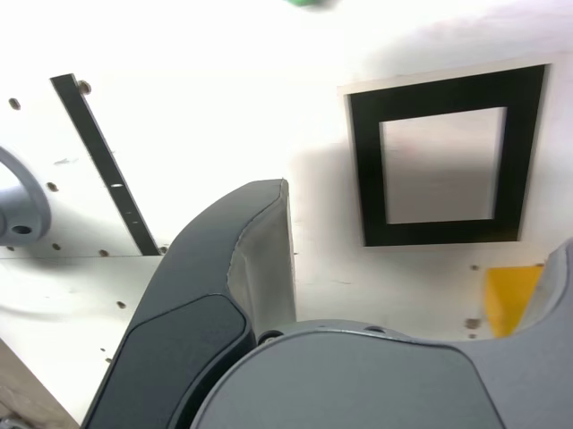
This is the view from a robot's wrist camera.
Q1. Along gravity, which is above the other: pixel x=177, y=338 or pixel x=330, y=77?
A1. pixel x=177, y=338

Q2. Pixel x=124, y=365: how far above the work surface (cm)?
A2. 17

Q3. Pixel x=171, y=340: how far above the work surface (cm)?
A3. 17

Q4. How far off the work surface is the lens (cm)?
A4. 20

